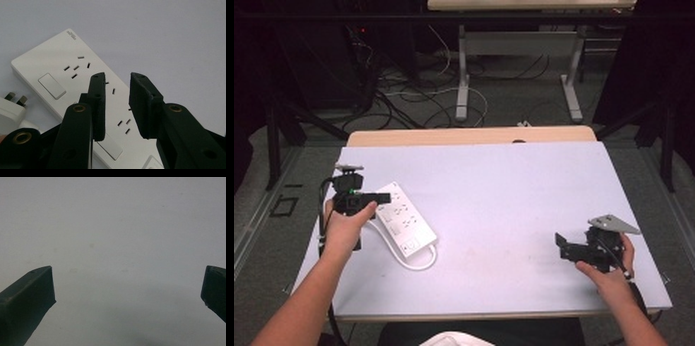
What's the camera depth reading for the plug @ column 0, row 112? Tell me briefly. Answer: 12.7 centimetres from the camera.
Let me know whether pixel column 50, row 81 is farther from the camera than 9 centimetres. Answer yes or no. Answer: yes
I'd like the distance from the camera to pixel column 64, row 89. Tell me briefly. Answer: Approximately 16.5 centimetres.
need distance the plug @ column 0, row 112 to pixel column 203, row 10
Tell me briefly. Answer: Close to 46.2 centimetres.
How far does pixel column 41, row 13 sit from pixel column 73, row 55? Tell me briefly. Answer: Approximately 9.4 centimetres.
